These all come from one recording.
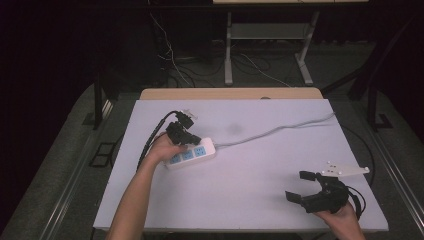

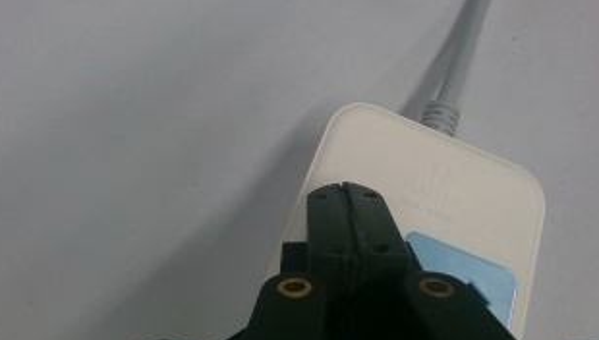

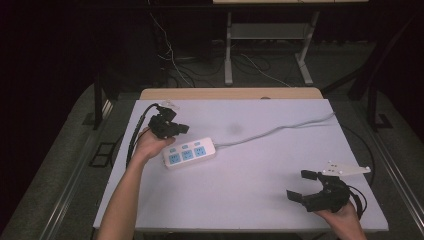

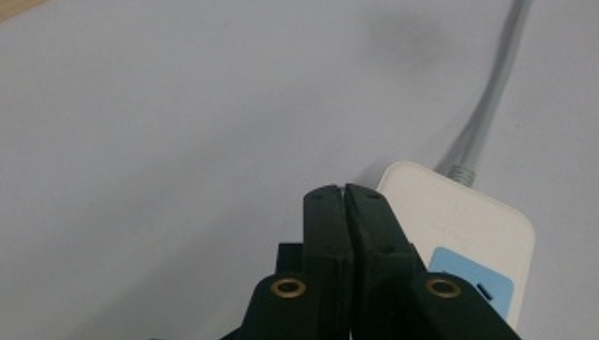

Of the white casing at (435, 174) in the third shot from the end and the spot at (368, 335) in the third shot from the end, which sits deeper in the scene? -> white casing at (435, 174) in the third shot from the end
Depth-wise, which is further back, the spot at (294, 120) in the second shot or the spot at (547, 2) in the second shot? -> spot at (547, 2) in the second shot
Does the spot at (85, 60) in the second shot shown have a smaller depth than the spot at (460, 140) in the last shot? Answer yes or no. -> Yes
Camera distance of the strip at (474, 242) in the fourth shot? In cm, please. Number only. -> 17.3
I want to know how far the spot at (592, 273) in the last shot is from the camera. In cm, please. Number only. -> 20.2
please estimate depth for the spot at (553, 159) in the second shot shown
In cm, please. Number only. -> 16.4
